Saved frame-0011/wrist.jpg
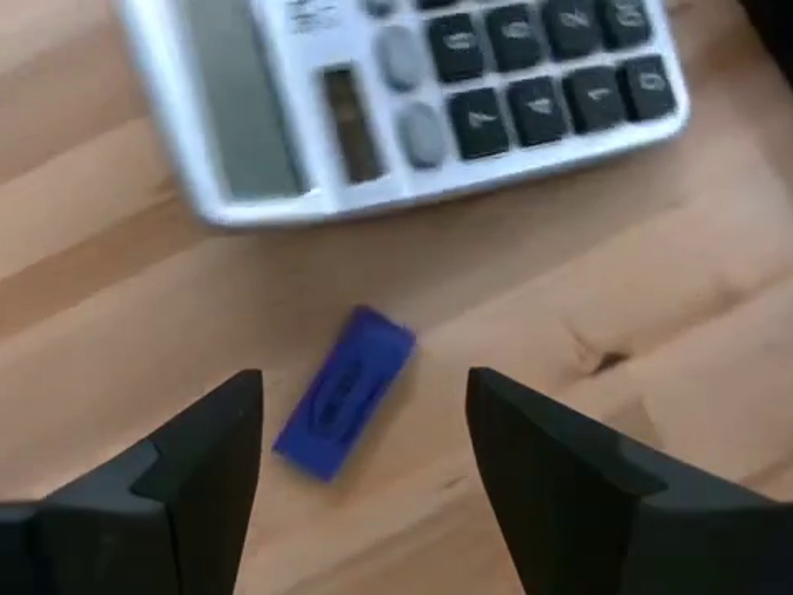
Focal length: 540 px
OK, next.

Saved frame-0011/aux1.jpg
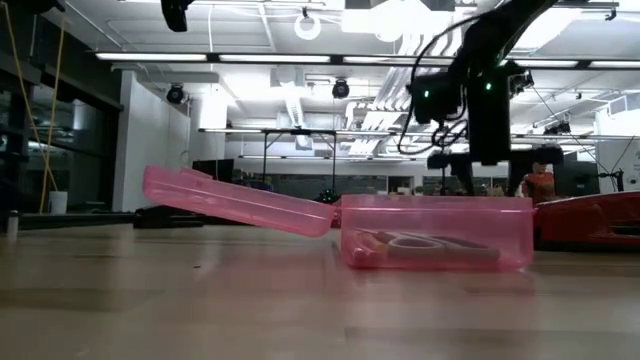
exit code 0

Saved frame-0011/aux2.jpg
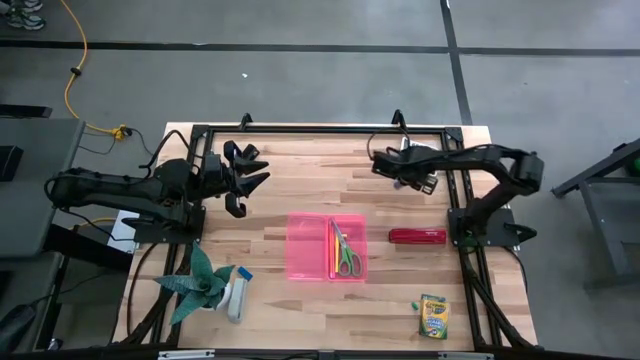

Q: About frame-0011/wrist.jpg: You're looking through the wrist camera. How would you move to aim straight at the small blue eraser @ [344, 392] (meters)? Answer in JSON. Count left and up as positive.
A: {"left_m": 0.004, "up_m": -0.024}
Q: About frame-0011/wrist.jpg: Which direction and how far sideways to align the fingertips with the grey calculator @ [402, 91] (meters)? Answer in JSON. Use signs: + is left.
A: {"left_m": -0.010}
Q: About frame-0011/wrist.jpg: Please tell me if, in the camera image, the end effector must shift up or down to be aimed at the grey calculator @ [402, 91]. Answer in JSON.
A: {"answer": "up"}
